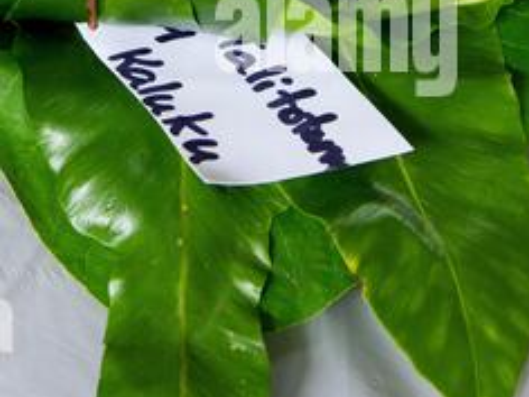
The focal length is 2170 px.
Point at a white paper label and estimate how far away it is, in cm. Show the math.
Pixel: (247, 102)
Endpoints: (81, 34), (404, 153)
Span in the image = √((404 - 81)² + (153 - 34)²) = 344 px
Physical span ≈ 11.4 cm
Distance = focal length × physical span / span in the image = 2170 × 11.4 / 344 = 71.9 cm
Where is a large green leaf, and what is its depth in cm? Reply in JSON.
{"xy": [158, 283], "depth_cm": 67.8}
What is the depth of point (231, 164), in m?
0.707
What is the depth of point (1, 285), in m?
0.700
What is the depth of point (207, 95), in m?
0.721
